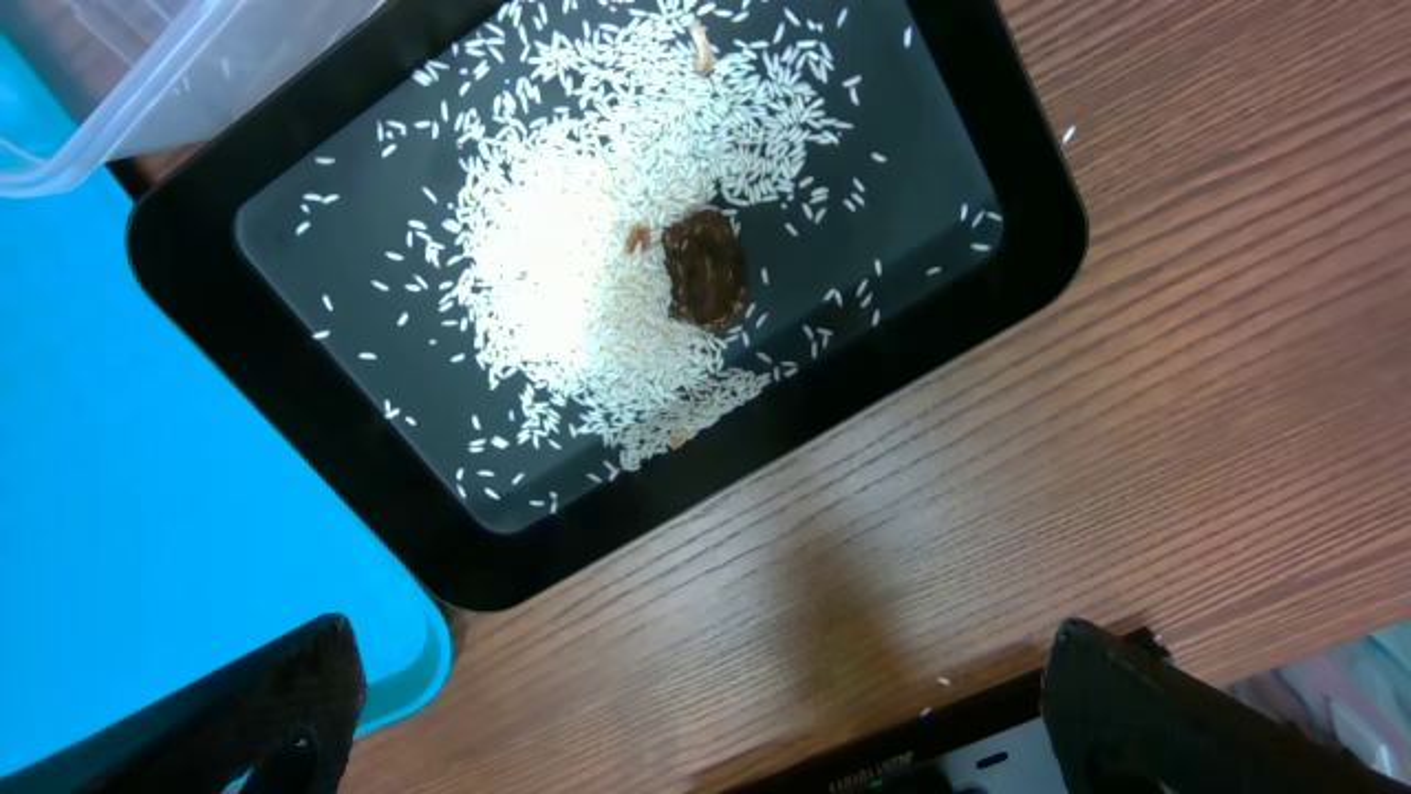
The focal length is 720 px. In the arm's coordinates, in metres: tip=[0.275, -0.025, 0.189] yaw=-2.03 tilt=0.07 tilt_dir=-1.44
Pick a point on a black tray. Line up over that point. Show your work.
Black tray: at (203, 234)
Going straight down, the gripper lands at: (674, 301)
Error right in the image ≈ -0.164 m
Error up in the image ≈ 0.026 m
Image right, in the arm's axes = (cos(yaw), sin(yaw)) = (cos(-2.03), sin(-2.03)) = (-0.443, -0.896)
Image up, in the arm's axes = (-sin(yaw), cos(yaw)) = (0.896, -0.443)
Move = error right · image right + error up · image up = -0.164 · (-0.443, -0.896) + 0.026 · (0.896, -0.443) = (0.096, 0.135) m
Goal = tip + move = (0.275, -0.025) + (0.096, 0.135) = (0.371, 0.110) m
Length of the move = √(0.096² + 0.135²) = 0.166 m
Lined up to begin with (within 0.02 m)? 0.166 ≥ 0.02, so no
